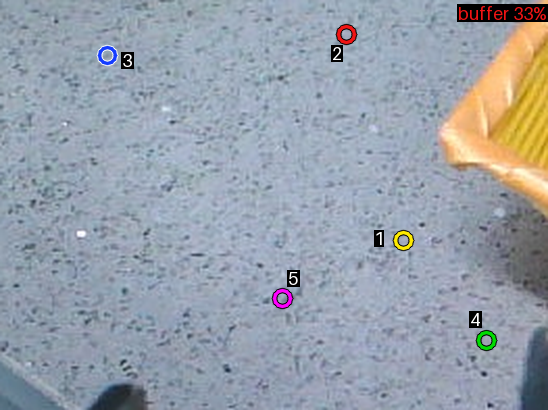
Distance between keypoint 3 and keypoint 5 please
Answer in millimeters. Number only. 136
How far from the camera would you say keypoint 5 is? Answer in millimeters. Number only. 343
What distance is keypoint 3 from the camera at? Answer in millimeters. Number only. 415
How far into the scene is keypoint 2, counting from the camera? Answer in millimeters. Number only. 416
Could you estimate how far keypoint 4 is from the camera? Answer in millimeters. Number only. 329
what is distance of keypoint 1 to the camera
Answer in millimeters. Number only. 354
